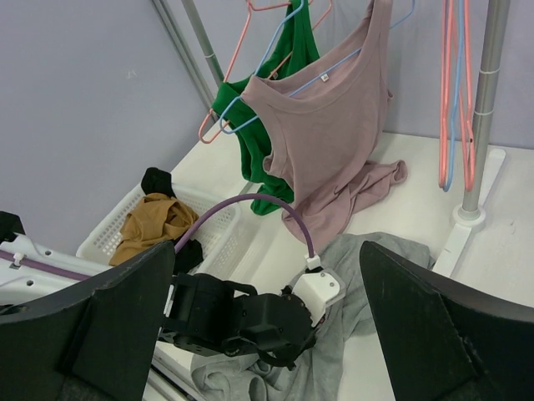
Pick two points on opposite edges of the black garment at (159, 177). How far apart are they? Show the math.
Physical size ≈ 5.6 cm
Edge pixels: (158, 192), (160, 169)
Size in the image = √((160 - 158)² + (192 - 169)²) = 23 px
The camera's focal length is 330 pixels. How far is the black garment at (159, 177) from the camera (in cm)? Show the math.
Depth = focal length · physical size / size in the image = 330 · 5.6 / 23 = 80.3 cm
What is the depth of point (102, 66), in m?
0.818
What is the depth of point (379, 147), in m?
0.817
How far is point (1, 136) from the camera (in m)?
0.688
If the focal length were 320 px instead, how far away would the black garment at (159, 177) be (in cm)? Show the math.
Depth = focal length · physical size / size in the image = 320 · 5.6 / 23 = 77.9 cm
